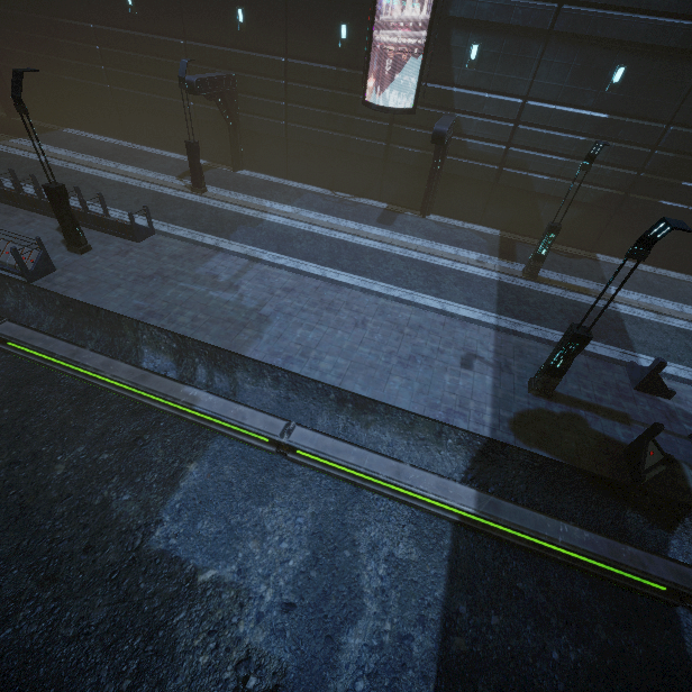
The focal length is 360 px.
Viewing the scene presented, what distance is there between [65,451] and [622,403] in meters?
16.0

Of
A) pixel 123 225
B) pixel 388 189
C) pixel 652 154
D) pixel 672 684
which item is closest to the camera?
pixel 672 684

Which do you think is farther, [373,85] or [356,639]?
[373,85]

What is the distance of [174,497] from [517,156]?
66.5 feet

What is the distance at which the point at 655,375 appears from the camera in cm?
1114

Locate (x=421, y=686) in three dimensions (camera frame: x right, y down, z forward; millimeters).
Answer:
(1415, 6350, 6623)

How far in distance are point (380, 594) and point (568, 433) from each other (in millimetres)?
6683

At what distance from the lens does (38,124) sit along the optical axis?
1000 inches

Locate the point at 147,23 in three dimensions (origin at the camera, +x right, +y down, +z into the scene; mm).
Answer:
(-10788, -17577, 19794)

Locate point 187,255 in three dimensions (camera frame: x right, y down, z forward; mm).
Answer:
(-6501, -3694, 14780)

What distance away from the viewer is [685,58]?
1422 cm

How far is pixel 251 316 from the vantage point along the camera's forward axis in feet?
40.5

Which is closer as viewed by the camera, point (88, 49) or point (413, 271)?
point (413, 271)

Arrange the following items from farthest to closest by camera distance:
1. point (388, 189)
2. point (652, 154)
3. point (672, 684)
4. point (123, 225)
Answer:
point (388, 189) > point (652, 154) > point (123, 225) > point (672, 684)

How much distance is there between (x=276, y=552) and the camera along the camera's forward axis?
8038 mm

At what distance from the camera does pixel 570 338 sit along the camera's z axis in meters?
9.47

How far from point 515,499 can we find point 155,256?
1514 centimetres

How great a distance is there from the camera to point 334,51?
17819 millimetres

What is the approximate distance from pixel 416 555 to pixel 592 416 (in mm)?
6737

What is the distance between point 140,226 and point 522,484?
54.8 feet

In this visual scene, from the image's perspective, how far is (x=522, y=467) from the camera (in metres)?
9.58

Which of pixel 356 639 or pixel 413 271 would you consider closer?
pixel 356 639

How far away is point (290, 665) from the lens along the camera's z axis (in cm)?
666
